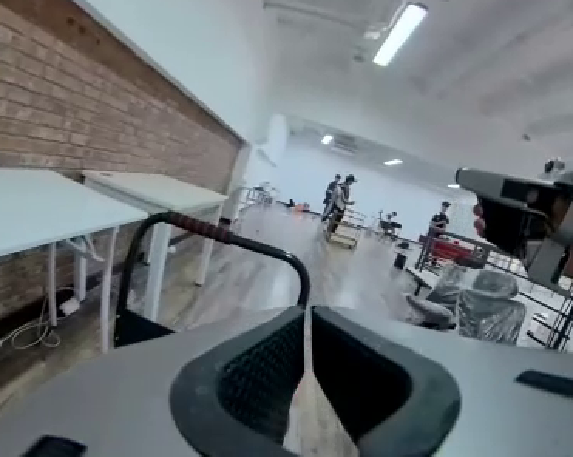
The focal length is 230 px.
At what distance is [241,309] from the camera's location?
1721 mm

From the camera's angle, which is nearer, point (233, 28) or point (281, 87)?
point (233, 28)

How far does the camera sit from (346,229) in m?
5.063

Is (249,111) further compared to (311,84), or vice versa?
(311,84)

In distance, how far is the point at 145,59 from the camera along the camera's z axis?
3.177 ft

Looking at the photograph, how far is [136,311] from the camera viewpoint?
1.287 meters

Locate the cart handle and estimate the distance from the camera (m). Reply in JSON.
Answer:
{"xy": [220, 236], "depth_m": 0.598}

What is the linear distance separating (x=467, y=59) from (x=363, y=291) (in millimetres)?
3485

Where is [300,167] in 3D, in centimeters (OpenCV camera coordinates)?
(31.0, -138.2, 514.4)

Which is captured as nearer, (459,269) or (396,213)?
(459,269)

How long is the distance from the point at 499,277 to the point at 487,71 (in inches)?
120.84

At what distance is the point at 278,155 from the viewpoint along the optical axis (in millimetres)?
5167

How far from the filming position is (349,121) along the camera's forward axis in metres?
3.486

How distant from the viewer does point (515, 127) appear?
10.231ft

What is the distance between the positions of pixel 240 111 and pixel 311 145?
274.5 cm

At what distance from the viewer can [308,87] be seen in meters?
3.424

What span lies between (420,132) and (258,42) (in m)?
2.988

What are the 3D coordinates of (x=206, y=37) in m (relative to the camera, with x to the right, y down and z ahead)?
(-0.594, -1.321, 1.285)
